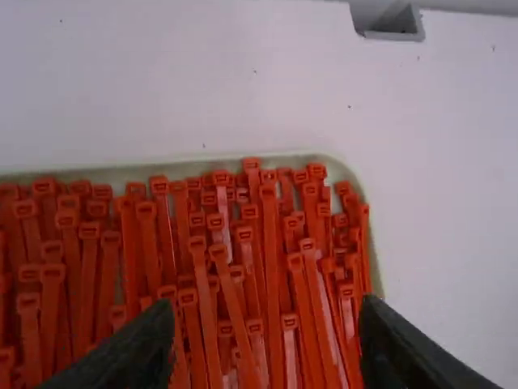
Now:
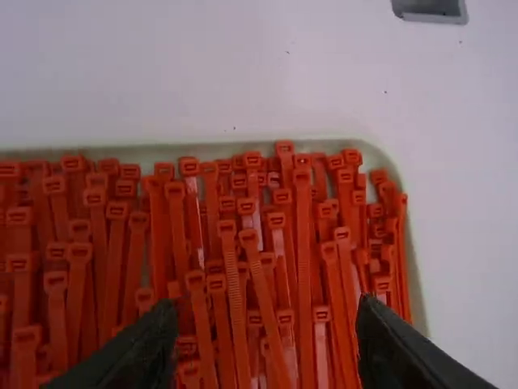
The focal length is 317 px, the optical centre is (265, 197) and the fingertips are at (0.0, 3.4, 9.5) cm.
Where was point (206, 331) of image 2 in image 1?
[179, 343]
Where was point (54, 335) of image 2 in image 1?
[28, 356]
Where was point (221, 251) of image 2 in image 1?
[192, 266]
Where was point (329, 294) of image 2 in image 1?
[296, 302]
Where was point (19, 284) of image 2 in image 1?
out of view
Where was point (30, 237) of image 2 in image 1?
[2, 260]
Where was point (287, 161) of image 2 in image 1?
[254, 177]
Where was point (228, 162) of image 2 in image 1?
[198, 180]
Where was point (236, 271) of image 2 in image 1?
[206, 284]
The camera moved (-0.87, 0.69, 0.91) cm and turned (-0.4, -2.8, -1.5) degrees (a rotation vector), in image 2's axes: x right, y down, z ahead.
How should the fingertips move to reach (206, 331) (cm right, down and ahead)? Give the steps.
Same point in image 1: (179, 343)
Lens distortion: small
With the camera's turn undone = (179, 343) rotated by (0.4, 2.8, 1.5) degrees = (192, 337)
Disparity in x = 192 - 206 = -14 px
Pixels from centre = 192 - 265 = -73 px
Depth = (focal length × move right - pixels from centre × move ahead) / disparity = (317 × (-0.87) - (-73) × 0.91) / (-14) = (-275.79 - (-66.43)) / (-14) = -209.36 / (-14) = 15.0 cm
Right of the camera = (x - centre x) × depth / focal length = (206 - 265) × 15.0 / 317 = -2.8 cm
Down from the camera = (y - centre y) × depth / focal length = (331 - 197) × 15.0 / 317 = 6.3 cm
From the fingertips = (right, down, depth) - fingertips = (-2.8, 6.3, 15.0) - (0.0, 3.4, 9.5) = (-2.8, 2.9, 5.5) cm
Is that point where the fingertips would close? no
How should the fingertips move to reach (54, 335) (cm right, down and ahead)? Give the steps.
Same point in image 1: (28, 356)
Lens distortion: small
With the camera's turn undone = (28, 356) rotated by (0.4, 2.8, 1.5) degrees = (48, 342)
Disparity in y = 342 - 335 = 7 px, too small to triangulate
Depth ≈ 13.0 cm
Right of the camera ≈ -8.8 cm
Down from the camera ≈ 5.7 cm
From the fingertips = (right, down, depth) - fingertips = (-8.8, 5.7, 13.0) - (0.0, 3.4, 9.5) = (-8.8, 2.3, 3.5) cm
Is that point where the fingertips would close? no
